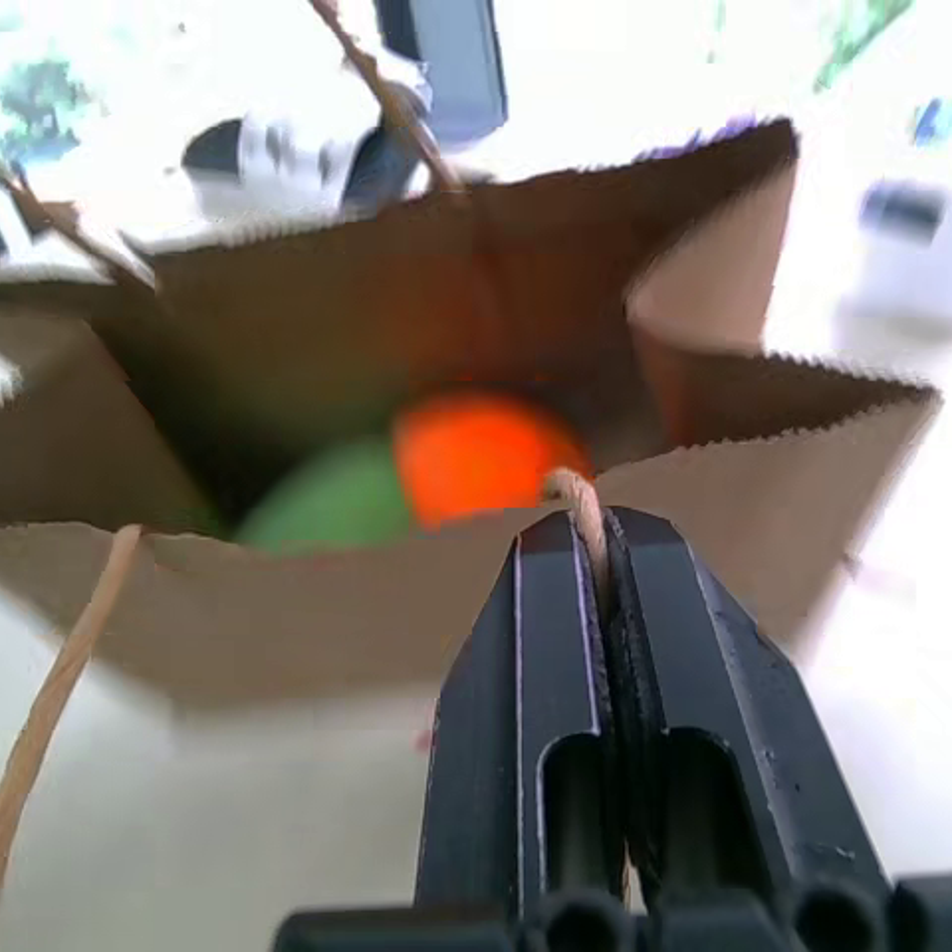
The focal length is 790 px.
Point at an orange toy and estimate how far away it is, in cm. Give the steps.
Pixel: (471, 451)
Edge pixels: (397, 470), (567, 432)
Apparent span = √((567 − 397)² + (470 − 432)²) = 174 px
Real span ≈ 5.8 cm
Depth = focal length × real span / apparent span = 790 × 5.8 / 174 = 26.3 cm
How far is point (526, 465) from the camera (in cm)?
25.3
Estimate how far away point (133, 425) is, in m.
0.25
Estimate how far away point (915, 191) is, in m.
0.33
